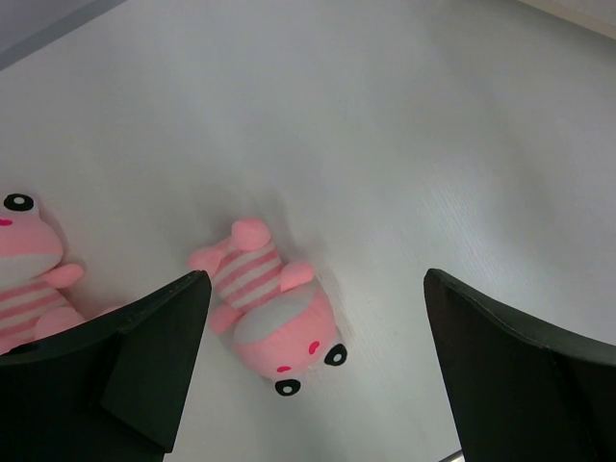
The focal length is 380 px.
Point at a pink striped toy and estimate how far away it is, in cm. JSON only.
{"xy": [279, 310], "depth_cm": 39.5}
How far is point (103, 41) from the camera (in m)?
0.472
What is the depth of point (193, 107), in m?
0.470
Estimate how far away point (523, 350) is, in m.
0.077
